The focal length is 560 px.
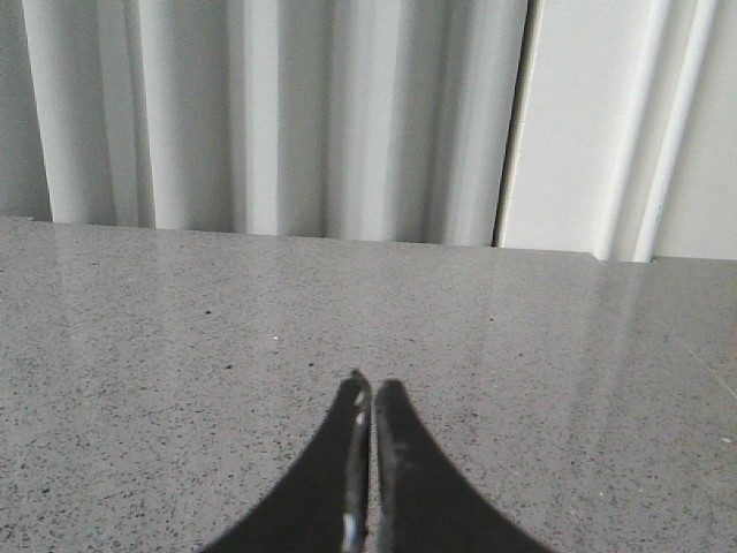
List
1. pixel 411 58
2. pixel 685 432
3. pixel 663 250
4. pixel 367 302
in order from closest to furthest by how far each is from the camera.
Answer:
pixel 685 432 < pixel 367 302 < pixel 411 58 < pixel 663 250

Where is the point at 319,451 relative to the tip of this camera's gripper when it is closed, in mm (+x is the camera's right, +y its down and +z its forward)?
(-9, -4, -33)

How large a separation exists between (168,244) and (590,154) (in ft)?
1.606

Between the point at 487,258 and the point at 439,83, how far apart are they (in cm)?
20.8

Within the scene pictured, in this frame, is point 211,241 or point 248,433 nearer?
point 248,433

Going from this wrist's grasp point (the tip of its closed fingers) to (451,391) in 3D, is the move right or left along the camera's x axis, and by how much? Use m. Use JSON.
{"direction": "right", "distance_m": 0.056}

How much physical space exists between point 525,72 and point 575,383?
36.0 centimetres

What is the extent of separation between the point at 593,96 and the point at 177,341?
50.0 centimetres

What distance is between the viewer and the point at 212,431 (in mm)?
349

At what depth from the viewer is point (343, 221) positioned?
2.323 feet

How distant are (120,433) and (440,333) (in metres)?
0.257

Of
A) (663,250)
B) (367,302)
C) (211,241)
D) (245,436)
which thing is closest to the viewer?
(245,436)

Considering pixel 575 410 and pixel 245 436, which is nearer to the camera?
pixel 245 436

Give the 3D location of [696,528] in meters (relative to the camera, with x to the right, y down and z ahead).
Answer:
(0.172, 0.140, 0.302)

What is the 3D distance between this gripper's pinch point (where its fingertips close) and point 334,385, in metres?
0.293

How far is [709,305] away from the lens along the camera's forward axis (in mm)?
575

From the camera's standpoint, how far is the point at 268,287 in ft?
1.801

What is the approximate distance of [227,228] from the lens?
0.726m

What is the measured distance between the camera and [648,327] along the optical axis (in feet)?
1.710

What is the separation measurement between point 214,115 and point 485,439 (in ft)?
1.630

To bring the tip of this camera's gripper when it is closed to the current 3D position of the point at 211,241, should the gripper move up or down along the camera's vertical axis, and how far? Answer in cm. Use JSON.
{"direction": "up", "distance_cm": 5.8}

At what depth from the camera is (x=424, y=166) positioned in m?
0.680

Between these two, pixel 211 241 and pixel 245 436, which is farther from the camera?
pixel 211 241

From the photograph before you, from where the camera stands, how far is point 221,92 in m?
0.662

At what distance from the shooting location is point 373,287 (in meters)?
0.565

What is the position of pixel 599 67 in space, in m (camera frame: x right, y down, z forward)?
(0.245, -0.212, 0.614)

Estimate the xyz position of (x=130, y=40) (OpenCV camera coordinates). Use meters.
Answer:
(-0.265, -0.245, 0.624)
